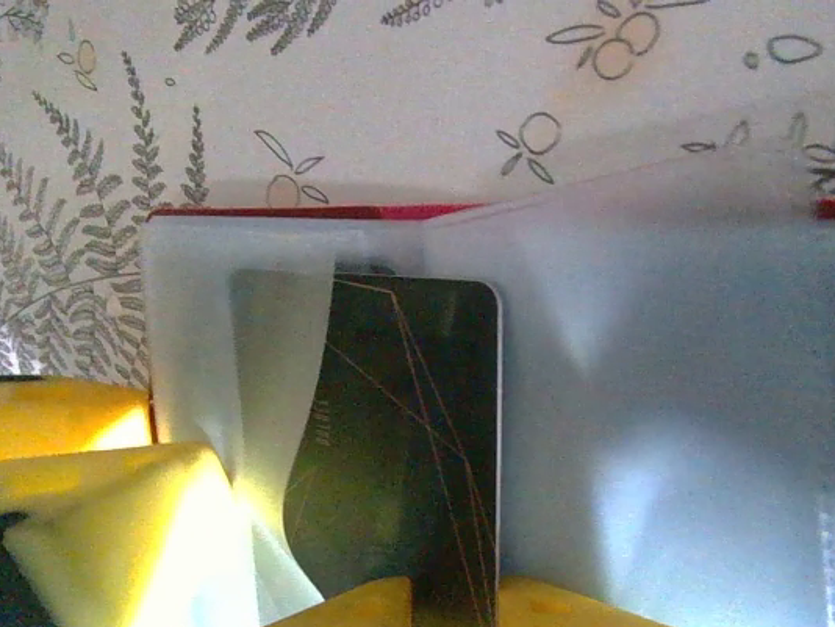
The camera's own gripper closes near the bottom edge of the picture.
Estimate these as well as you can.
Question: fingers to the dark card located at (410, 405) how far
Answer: approx 0.032 m

